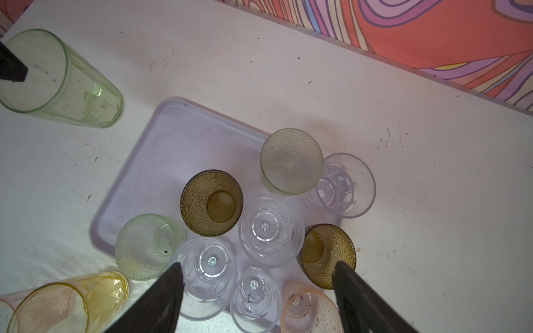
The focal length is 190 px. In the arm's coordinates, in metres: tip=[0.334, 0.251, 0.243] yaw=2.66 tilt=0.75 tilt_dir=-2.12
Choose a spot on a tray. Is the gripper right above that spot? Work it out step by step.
Tray: pixel (191, 140)
Where the gripper would land: (249, 240)
Gap right in the picture ~ -0.112 m
Gap up in the picture ~ 0.163 m
Picture right, in the arm's axes = (cos(yaw), sin(yaw)) = (cos(2.66), sin(2.66)) = (-0.886, 0.463)
Picture up, in the arm's axes = (-sin(yaw), cos(yaw)) = (-0.463, -0.886)
Move = gap right * picture right + gap up * picture up = -0.112 * (-0.886, 0.463) + 0.163 * (-0.463, -0.886) = (0.024, -0.196) m
Goal = tip + move = (0.334, 0.251) + (0.024, -0.196) = (0.358, 0.055) m
Length of the move = sqrt(0.024**2 + (-0.196)**2) = 0.197 m
Lined up (within 0.02 m)? 0.197 >= 0.02, so no
